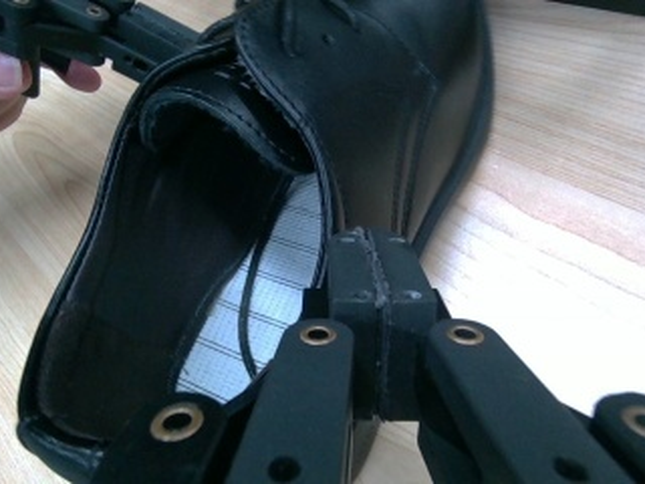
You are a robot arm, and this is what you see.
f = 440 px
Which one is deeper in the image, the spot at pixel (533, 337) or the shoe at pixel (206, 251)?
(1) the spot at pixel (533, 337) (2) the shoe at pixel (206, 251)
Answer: (2)
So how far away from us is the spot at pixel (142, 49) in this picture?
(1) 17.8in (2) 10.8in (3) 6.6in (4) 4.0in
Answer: (3)
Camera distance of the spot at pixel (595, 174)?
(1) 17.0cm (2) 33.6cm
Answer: (1)
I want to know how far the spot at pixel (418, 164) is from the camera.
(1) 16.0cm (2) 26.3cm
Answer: (1)
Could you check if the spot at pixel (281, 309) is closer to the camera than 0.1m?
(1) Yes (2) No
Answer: (2)
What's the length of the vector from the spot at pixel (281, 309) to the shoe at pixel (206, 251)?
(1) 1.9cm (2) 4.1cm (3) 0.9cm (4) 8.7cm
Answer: (2)
